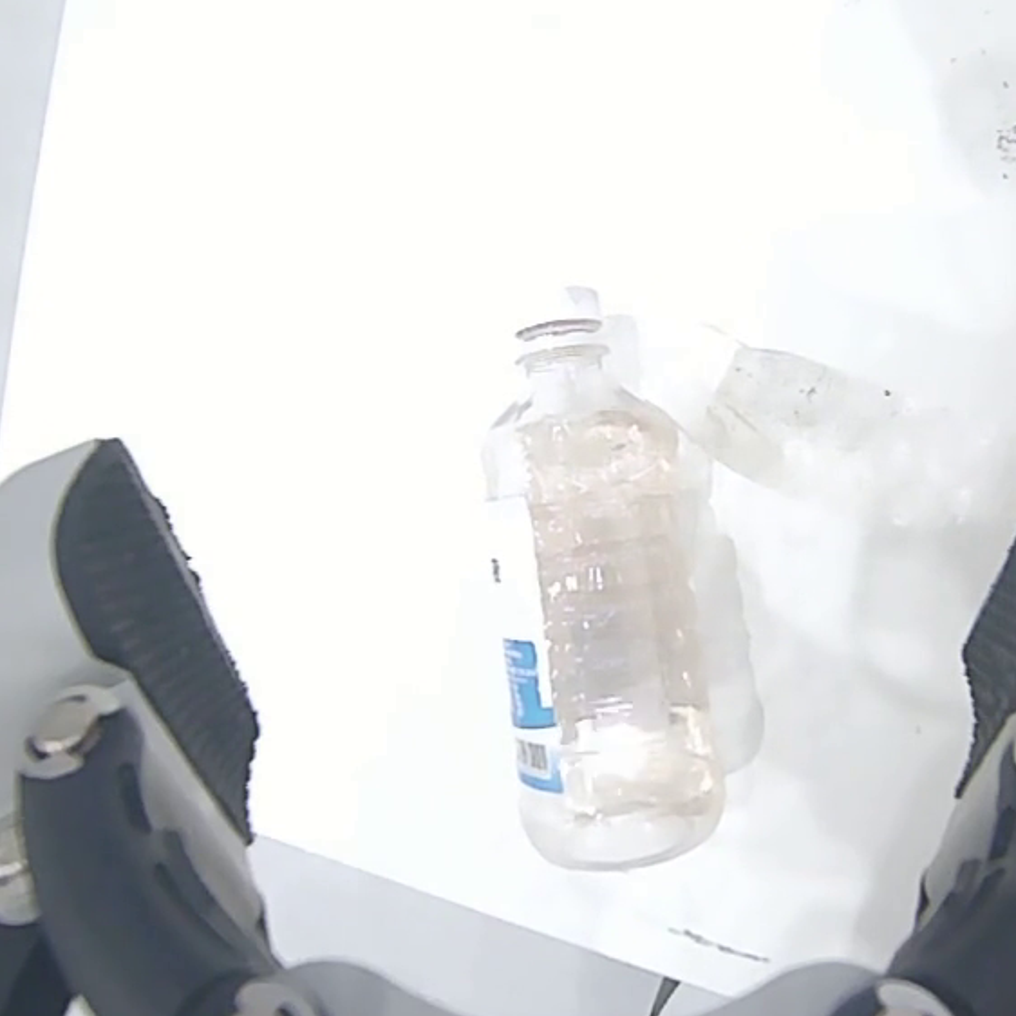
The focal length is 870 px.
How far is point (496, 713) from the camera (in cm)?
33.2
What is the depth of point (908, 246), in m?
0.290
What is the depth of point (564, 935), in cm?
32.4
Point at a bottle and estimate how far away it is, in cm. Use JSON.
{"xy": [590, 479], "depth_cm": 27.5}
